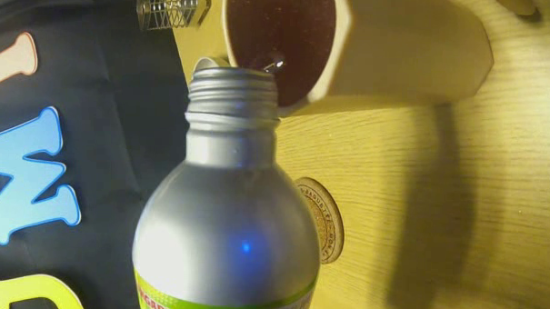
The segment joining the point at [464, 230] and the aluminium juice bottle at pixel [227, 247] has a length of 17.5 centimeters.
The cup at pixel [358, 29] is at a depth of 7.1 centimeters.
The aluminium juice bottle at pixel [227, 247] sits 7.1 centimeters from the camera.
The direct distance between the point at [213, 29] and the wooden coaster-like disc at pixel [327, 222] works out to 39.5 centimeters.
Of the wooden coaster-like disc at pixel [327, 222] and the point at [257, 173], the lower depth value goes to the point at [257, 173].
